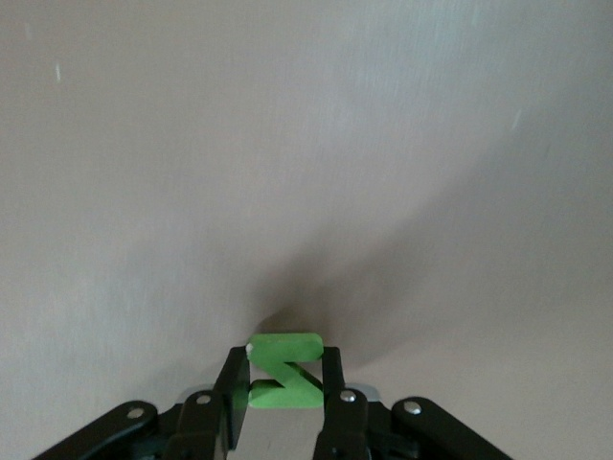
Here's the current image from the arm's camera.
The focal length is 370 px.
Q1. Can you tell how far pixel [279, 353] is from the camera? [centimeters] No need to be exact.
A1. It's 15 centimetres away.

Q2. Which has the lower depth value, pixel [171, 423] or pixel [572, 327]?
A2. Pixel [171, 423], by the look of it.

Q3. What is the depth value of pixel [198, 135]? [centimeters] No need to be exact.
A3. Its depth is about 16 centimetres.

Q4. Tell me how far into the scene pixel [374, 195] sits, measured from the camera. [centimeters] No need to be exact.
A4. Roughly 16 centimetres.

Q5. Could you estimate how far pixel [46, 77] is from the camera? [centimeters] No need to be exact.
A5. Maybe 16 centimetres.

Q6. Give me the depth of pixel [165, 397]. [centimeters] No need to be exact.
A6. That's 17 centimetres.

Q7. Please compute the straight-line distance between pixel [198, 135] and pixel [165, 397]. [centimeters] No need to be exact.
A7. I get 12 centimetres.

